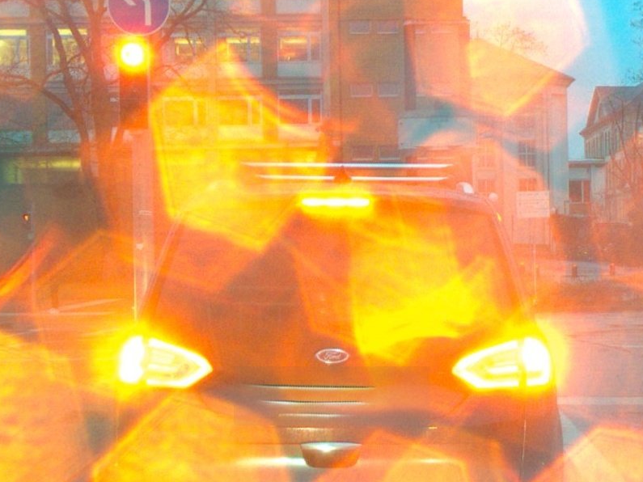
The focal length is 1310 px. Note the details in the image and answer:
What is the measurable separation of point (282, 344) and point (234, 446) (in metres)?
0.38

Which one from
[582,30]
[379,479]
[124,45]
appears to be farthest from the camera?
[582,30]

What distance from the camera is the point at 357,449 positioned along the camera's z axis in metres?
4.65

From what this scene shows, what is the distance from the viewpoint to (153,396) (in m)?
4.71

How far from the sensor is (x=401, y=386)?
471cm

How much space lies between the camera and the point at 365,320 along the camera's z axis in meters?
4.73

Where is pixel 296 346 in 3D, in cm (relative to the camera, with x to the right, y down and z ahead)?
(-9, 36, 472)

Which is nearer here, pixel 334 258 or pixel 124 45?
pixel 334 258

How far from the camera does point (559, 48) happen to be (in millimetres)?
15541

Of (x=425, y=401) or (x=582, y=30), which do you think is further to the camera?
(x=582, y=30)

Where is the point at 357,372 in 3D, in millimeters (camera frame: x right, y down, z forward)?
(129, 449, 4701)

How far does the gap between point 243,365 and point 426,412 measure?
0.68 meters

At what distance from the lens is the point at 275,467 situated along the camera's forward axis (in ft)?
15.4

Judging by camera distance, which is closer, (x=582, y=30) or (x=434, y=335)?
(x=434, y=335)

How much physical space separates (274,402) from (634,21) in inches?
343

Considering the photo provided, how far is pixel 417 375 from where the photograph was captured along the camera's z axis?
15.3 ft

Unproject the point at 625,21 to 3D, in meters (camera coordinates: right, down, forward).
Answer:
(2.95, -2.03, 12.47)

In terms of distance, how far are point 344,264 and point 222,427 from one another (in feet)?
2.31

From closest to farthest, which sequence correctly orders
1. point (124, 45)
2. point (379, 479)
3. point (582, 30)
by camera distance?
point (379, 479)
point (124, 45)
point (582, 30)

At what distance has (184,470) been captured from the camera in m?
4.63

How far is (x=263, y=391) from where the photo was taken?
15.5 ft

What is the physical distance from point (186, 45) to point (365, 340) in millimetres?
8510

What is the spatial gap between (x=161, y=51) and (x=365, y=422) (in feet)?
28.1
